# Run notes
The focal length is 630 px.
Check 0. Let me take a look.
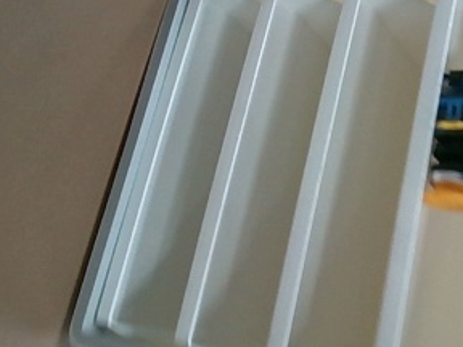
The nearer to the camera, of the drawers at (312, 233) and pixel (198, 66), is the drawers at (312, 233).
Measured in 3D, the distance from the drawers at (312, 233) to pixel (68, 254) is 17 centimetres.
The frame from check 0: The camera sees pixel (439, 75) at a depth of 34 centimetres.
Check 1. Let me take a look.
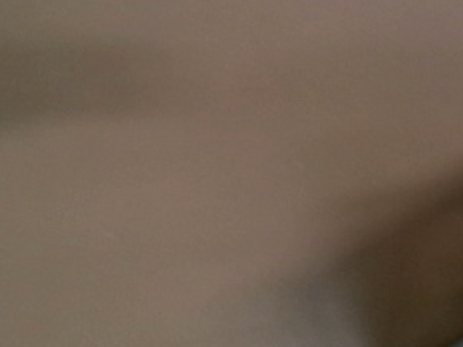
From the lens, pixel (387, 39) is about 36 centimetres away.
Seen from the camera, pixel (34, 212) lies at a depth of 37 centimetres.
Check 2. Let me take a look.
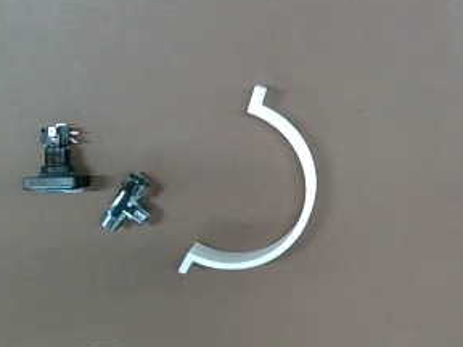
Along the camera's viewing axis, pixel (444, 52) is 54 centimetres out.
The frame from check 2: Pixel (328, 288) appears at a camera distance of 61 centimetres.
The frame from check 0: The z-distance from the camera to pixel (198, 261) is 42 centimetres.
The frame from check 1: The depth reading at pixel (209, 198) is 39 centimetres.
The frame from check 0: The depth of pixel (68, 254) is 44 centimetres.
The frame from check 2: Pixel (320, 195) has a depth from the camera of 60 centimetres.
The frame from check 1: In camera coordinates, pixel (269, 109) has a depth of 37 centimetres.
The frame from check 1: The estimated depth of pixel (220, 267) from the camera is 42 centimetres.
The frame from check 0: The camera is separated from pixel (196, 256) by 42 centimetres.
